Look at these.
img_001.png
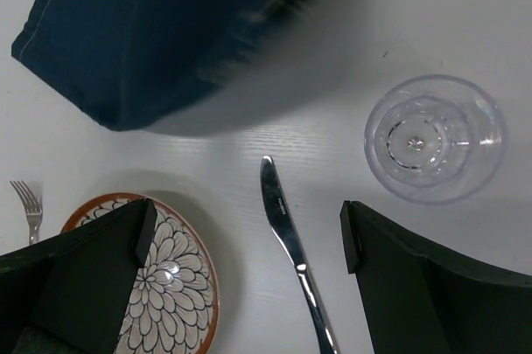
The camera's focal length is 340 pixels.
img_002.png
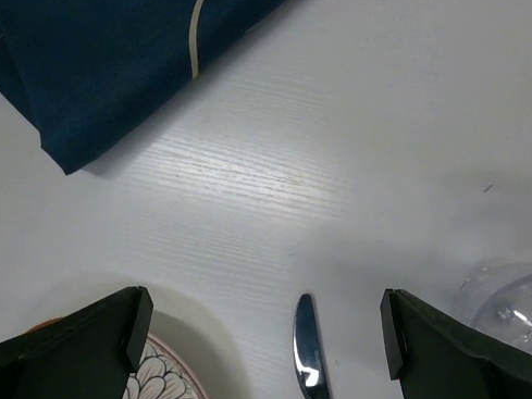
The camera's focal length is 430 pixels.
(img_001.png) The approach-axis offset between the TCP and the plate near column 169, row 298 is 4.5 centimetres.
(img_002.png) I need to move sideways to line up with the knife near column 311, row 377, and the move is 2.9 centimetres to the right.
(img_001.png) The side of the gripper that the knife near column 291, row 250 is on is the right.
